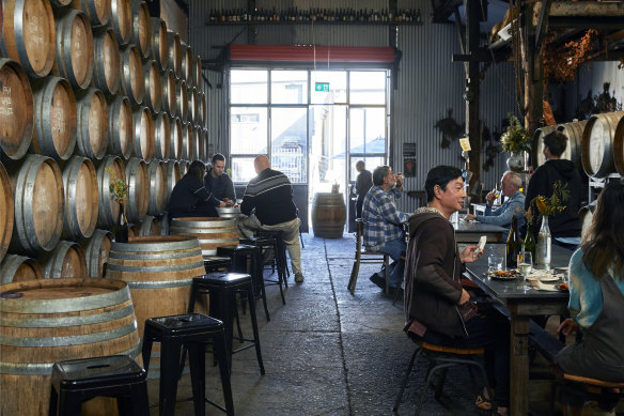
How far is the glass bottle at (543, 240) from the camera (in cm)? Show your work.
Opposite edges: (544, 215), (543, 270)
Real size: about 31.5 cm
Size in the image = sqrt((544 - 543)^2 + (270 - 215)^2) = 55 px
Focal length: about 680 px
Depth = focal length * real size / size in the image = 680 * 31.5 / 55 = 389.5 cm
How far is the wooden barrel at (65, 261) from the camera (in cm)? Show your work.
Opposite edges: (42, 267), (87, 267)
Real size: about 29.8 cm
Size in the image = 87 - 42 = 45 px
Depth = focal length * real size / size in the image = 680 * 29.8 / 45 = 450.3 cm
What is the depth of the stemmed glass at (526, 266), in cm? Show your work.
Opposite edges: (525, 250), (525, 283)
Real size: about 17.9 cm
Size in the image = 283 - 250 = 33 px
Depth = focal length * real size / size in the image = 680 * 17.9 / 33 = 368.8 cm
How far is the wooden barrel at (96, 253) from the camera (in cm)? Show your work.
Opposite edges: (101, 229), (89, 276)
Real size: about 36.8 cm
Size in the image = sqrt((101 - 89)^2 + (276 - 229)^2) = 49 px
Depth = focal length * real size / size in the image = 680 * 36.8 / 49 = 510.7 cm
